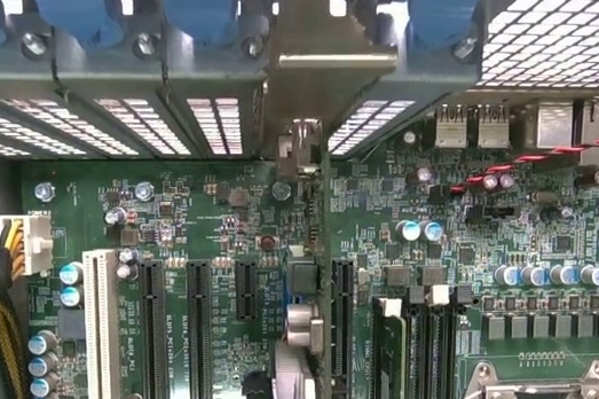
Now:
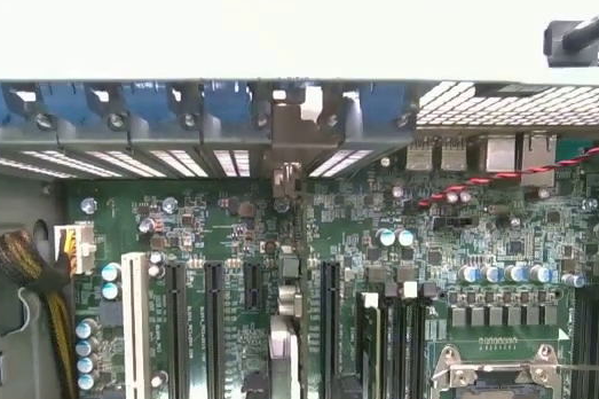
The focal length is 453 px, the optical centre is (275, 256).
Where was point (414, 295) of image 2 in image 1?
[444, 301]
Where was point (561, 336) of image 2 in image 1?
out of view
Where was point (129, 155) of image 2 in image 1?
[68, 107]
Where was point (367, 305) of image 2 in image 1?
[387, 314]
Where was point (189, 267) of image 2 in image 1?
[169, 267]
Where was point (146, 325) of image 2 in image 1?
[115, 337]
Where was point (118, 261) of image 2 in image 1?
[80, 260]
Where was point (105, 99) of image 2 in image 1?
[18, 9]
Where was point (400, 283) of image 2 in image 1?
[427, 287]
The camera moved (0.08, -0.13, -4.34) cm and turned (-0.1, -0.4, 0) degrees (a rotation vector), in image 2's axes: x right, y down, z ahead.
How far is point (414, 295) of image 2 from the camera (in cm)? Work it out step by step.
Same point in image 1: (444, 301)
Lens distortion: small
With the camera's turn undone = (444, 301) rotated by (0.1, 0.4, 0) degrees = (448, 300)
Disparity in x = 448 - 414 = 34 px
Pixels from centre = 448 - 275 = 173 px
Depth = (focal length × move right - pixels from centre × move ahead) / disparity = (453 × 0.08 - 173 × (-4.34)) / 34 = (36.24 - (-750.82)) / 34 = 787.06 / 34 = 23.1 cm
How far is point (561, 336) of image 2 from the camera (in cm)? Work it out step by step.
Same point in image 1: out of view, so can't triangulate
Depth by eye ≈ 25.1 cm
